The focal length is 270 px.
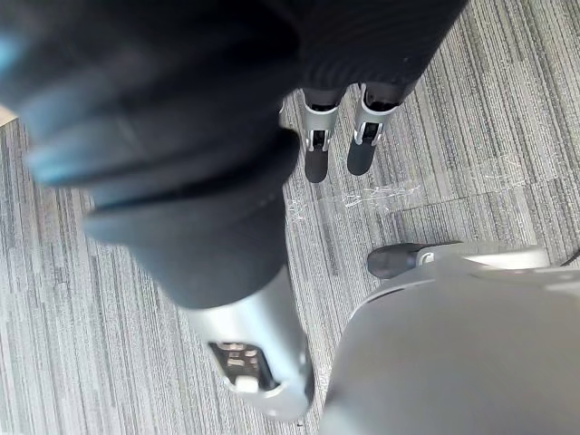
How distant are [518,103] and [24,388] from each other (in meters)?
1.730

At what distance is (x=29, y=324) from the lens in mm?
1002

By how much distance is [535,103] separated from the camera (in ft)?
1.666

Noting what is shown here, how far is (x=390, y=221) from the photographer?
577 millimetres

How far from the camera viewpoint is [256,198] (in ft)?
0.161

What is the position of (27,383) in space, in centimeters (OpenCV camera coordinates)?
(-95.7, 58.5, 101.1)

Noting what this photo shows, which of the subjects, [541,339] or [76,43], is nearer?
[76,43]

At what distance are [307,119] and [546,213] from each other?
0.591 meters

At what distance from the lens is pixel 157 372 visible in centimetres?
78.0

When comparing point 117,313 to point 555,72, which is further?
point 117,313

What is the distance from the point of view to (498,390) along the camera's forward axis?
0.365 ft

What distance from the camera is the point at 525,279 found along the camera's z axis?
0.176 m

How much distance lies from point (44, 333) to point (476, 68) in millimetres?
1469

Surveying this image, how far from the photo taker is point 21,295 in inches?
40.11

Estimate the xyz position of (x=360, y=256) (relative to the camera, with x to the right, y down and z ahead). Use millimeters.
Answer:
(168, 62, 595)

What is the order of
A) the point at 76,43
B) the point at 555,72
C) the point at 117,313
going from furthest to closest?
the point at 117,313, the point at 555,72, the point at 76,43

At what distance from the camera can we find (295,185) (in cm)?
64.6

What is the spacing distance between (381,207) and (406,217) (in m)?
0.054

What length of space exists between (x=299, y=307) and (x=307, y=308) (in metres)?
0.020

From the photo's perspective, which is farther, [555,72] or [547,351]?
[555,72]

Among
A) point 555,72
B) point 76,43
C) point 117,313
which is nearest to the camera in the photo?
point 76,43

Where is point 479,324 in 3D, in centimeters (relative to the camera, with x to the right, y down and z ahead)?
(10.4, 5.1, 14.4)

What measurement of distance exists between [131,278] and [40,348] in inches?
21.16
